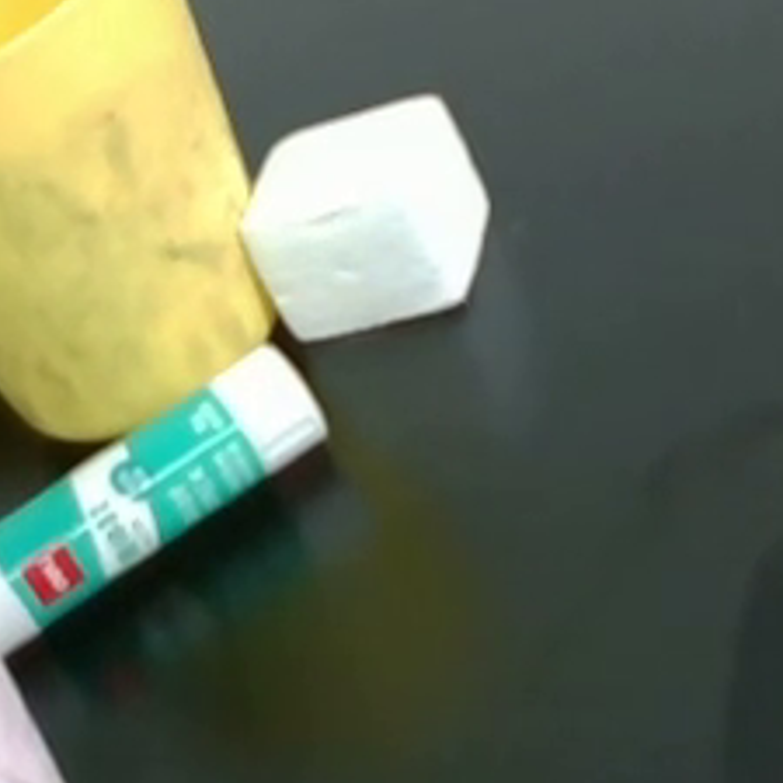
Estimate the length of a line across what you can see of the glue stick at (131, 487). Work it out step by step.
Actual span ≈ 1.8 cm
Edge pixels: (107, 450), (167, 540)
Span in pixels = √((167 − 107)² + (540 − 450)²) = 108 px
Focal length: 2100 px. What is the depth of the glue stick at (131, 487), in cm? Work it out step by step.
Distance = focal length × actual span / span in pixels = 2100 × 1.8 / 108 = 35.0 cm
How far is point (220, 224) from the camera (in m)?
0.373
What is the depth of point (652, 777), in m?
0.277
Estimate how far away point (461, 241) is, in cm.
37.6
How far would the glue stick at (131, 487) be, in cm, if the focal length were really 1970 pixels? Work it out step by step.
Distance = focal length × actual span / span in pixels = 1970 × 1.8 / 108 = 32.8 cm
